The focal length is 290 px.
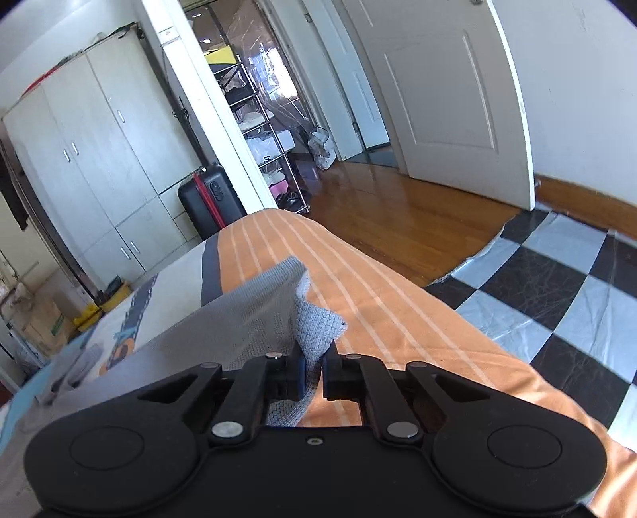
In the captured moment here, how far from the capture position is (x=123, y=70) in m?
1.254

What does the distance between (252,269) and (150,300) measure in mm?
219

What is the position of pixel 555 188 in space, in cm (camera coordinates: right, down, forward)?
(99.7, -36.0, 88.4)

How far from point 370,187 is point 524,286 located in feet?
3.989

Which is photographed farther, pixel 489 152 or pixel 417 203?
pixel 417 203

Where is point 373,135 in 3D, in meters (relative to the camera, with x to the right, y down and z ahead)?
(0.561, -1.311, 2.528)

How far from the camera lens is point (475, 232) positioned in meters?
0.994

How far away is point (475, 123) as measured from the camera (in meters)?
1.032

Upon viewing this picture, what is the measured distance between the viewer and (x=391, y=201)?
1.473 m

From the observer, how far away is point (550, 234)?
79.8 centimetres

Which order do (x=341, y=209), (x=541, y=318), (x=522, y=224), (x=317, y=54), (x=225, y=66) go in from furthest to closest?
(x=317, y=54) → (x=341, y=209) → (x=225, y=66) → (x=522, y=224) → (x=541, y=318)

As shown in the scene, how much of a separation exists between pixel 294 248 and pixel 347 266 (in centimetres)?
10.0

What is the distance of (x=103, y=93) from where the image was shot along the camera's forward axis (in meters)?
1.231

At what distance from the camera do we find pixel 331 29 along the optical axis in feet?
6.459

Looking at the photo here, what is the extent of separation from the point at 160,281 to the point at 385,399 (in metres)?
0.544

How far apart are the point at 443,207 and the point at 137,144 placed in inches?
68.40

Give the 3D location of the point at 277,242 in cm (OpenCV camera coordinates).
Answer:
(-5.4, -5.0, 44.3)

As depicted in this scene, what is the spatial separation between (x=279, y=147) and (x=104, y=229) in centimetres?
118.0

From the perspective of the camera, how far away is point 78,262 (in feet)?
4.757

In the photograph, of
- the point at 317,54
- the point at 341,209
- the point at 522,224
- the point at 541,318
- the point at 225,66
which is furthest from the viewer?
the point at 317,54

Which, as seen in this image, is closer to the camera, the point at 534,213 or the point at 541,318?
the point at 541,318

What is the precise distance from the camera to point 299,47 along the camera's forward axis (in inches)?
81.39
